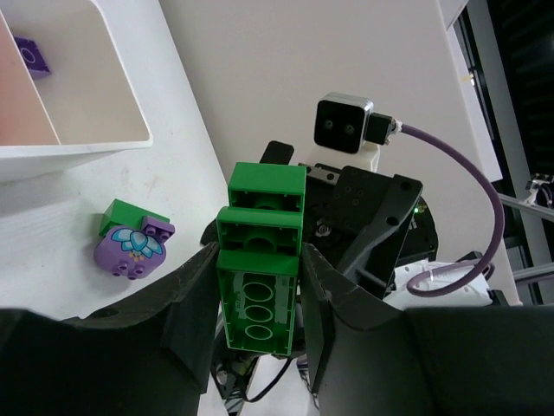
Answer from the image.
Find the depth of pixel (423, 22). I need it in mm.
about 697 millimeters
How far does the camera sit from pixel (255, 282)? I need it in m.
about 0.137 meters
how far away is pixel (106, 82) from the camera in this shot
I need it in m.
about 0.316 meters
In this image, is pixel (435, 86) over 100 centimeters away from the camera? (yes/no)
no
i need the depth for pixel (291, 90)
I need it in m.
about 0.752 meters
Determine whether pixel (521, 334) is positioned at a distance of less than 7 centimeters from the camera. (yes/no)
yes
